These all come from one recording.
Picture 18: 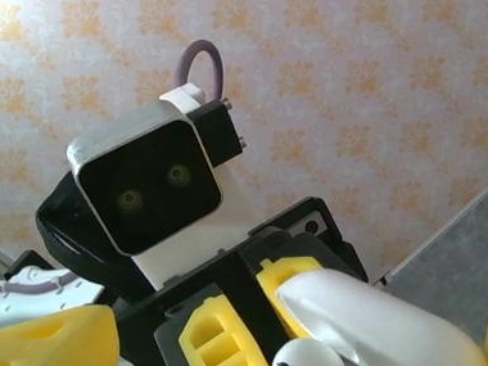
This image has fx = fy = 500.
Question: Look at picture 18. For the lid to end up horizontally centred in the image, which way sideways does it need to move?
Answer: Left.

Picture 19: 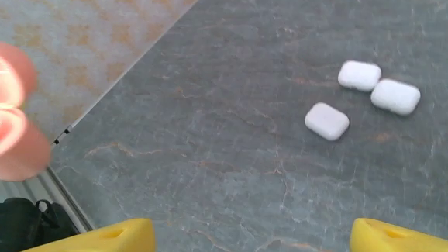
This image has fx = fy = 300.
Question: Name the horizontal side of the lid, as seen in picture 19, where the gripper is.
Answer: Right.

